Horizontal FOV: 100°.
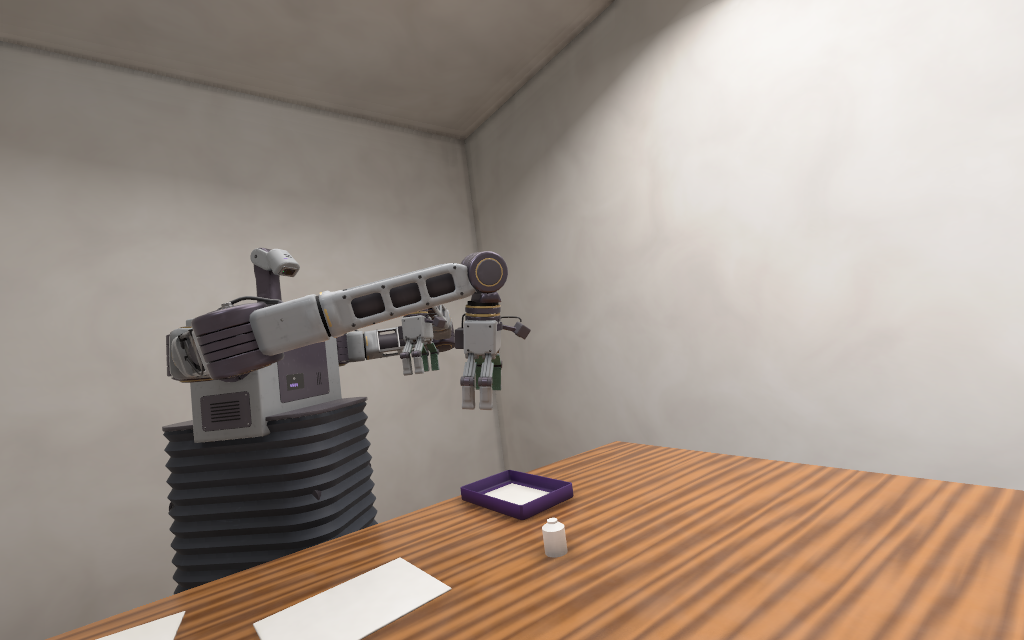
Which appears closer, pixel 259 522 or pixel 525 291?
pixel 259 522

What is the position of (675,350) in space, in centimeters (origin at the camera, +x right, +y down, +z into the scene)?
(72.3, 13.5, 191.0)

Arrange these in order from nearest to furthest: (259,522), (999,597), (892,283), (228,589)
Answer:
(999,597) → (228,589) → (259,522) → (892,283)

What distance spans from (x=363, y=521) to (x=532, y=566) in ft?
2.18

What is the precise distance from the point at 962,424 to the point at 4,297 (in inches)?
133.47

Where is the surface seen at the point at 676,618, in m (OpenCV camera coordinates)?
(0.188, 0.342, 0.495)

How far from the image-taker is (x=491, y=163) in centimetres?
294.6

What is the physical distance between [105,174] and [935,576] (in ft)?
9.72

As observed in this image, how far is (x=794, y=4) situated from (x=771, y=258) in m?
0.85

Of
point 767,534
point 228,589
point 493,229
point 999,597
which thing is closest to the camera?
point 999,597

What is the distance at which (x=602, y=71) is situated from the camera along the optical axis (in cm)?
213.9

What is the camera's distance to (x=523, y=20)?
2107mm

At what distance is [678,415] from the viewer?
1.92 m

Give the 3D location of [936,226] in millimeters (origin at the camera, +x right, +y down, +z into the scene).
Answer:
(1203, -265, 1224)

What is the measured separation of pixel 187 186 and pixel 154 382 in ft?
3.20

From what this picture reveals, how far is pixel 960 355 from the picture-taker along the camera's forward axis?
3.942 ft

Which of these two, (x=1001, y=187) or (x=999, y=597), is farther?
(x=1001, y=187)

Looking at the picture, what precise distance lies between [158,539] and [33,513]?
44.3 cm

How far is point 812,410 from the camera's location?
1.50 m

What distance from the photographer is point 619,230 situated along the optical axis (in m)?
2.12

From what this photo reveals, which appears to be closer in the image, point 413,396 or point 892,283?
point 892,283

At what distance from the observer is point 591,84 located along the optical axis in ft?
7.22

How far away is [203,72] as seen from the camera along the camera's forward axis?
218.2cm
